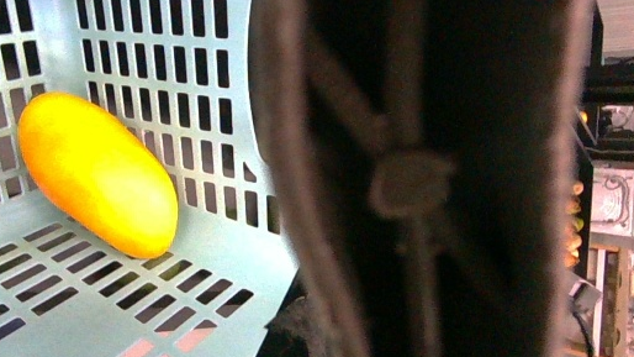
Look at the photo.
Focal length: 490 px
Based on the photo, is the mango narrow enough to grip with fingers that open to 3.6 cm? nope
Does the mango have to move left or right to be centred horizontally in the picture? right
